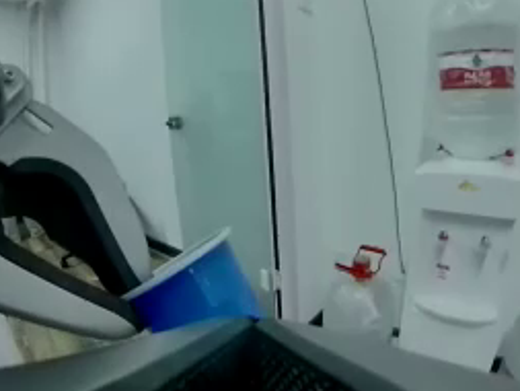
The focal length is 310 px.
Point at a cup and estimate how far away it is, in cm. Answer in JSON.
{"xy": [200, 287], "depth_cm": 13.1}
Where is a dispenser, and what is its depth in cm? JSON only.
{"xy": [471, 190], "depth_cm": 69.3}
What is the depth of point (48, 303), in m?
0.10
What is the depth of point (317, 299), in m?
1.35
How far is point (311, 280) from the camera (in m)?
1.29
